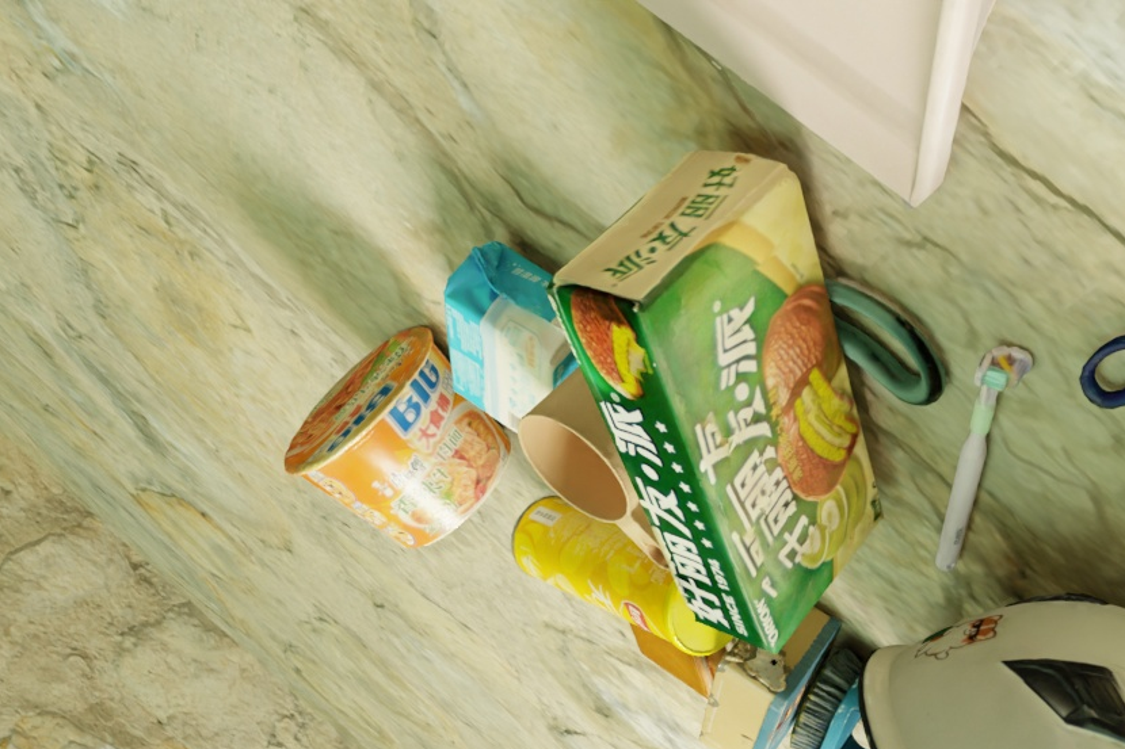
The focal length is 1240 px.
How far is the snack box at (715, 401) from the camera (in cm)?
62.5
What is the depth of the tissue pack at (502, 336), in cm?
80.8
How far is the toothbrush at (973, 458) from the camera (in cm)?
65.2
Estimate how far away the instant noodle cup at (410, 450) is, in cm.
95.7
